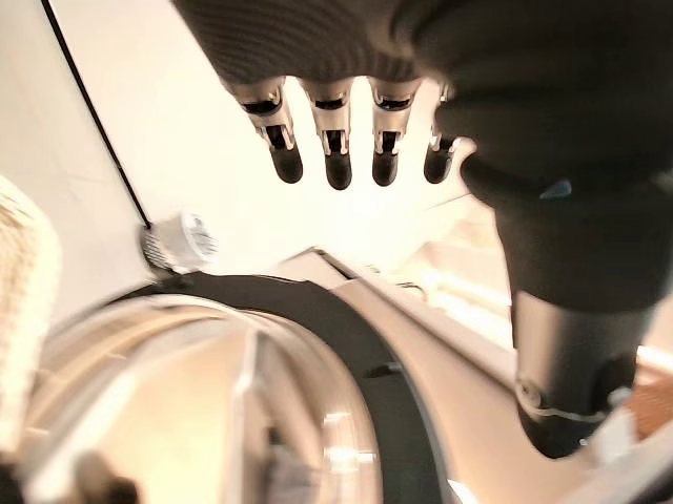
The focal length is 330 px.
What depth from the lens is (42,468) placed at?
0.380 ft

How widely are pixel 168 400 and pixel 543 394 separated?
0.451ft

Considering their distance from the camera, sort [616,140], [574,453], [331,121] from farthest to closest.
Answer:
1. [331,121]
2. [574,453]
3. [616,140]

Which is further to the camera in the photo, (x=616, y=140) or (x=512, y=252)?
(x=512, y=252)

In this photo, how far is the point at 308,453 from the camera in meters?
0.12

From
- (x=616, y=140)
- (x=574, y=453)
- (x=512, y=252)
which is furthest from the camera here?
(x=574, y=453)

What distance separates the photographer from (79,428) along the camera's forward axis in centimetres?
12.7

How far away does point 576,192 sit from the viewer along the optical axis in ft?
0.18

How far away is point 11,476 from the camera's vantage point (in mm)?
110

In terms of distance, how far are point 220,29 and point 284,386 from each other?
4.68 inches

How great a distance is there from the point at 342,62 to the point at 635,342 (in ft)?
0.29

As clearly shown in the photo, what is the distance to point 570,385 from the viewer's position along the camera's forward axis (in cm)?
8.4

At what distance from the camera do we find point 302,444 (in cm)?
12.1

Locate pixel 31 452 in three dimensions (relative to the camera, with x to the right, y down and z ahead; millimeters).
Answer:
(-114, 66, 118)

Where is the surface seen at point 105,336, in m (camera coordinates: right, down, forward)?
(-0.106, 0.029, 0.147)

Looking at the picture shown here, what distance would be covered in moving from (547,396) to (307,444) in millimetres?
81

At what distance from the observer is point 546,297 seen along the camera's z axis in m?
0.07

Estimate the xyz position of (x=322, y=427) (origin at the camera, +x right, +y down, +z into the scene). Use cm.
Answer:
(-0.8, 5.8, 12.1)

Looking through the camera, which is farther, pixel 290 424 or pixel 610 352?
pixel 290 424

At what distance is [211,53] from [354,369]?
106 millimetres

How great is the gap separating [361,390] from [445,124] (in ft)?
0.30

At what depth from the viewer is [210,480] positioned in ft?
0.40
